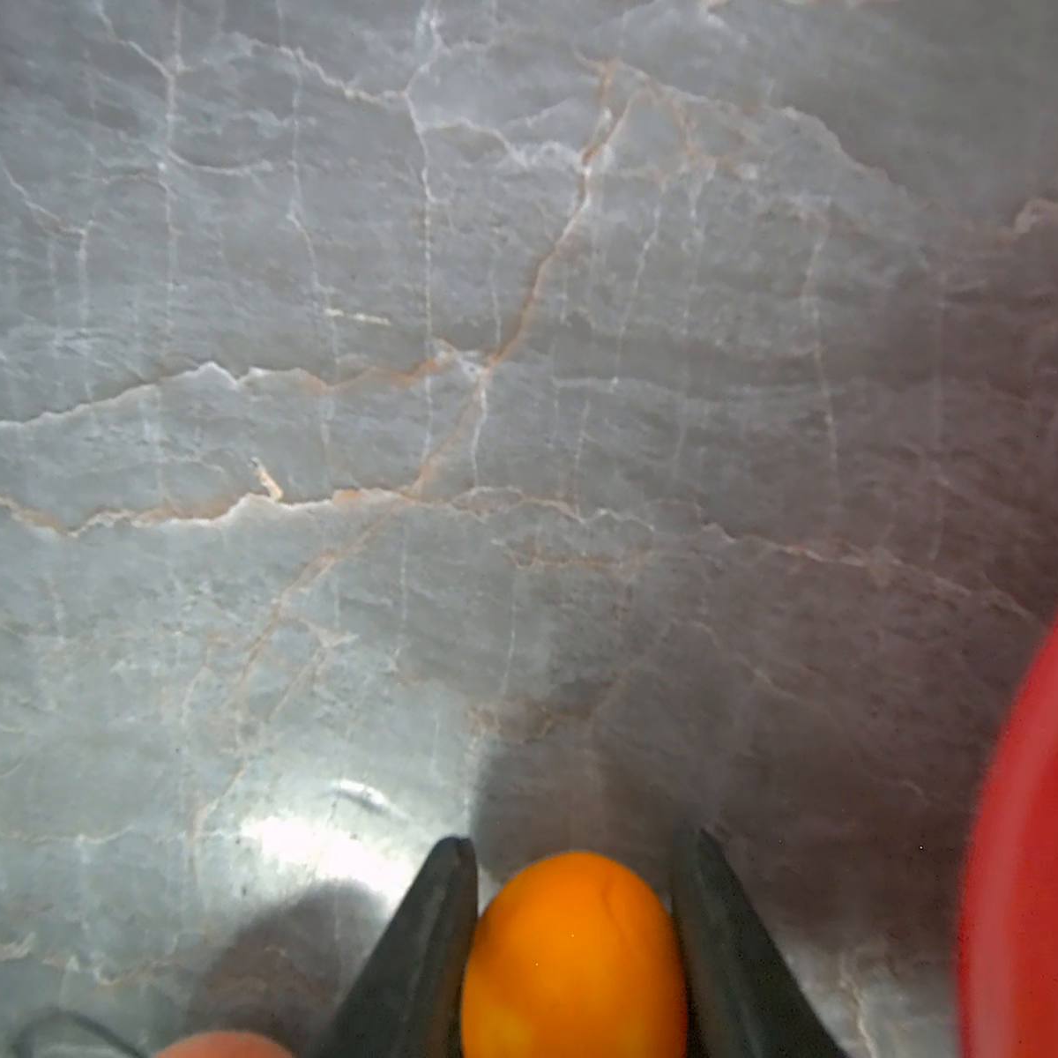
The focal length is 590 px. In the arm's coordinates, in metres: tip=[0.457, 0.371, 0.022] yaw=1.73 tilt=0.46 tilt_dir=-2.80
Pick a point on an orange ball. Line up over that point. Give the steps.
Orange ball: at (573, 972)
Going straight down, the gripper lands at: (563, 865)
Gap right in the picture ≈ 0.002 m
Gap up in the picture ≈ -0.004 m
Picture right, in the arm's axes = (cos(yaw), sin(yaw)) = (cos(1.73), sin(1.73)) = (-0.159, 0.987)
Picture up, in the arm's axes = (-sin(yaw), cos(yaw)) = (-0.987, -0.159)
Move = gap right · picture right + gap up · picture up = 0.002 · (-0.159, 0.987) + (-0.004) · (-0.987, -0.159) = (0.004, 0.003) m
Target = tip + move = (0.457, 0.371) + (0.004, 0.003) = (0.461, 0.374) m
Distance to move = √(0.004² + 0.003²) = 0.005 m
Lined up before moving (within 0.02 m)? 0.005 < 0.02, so yes
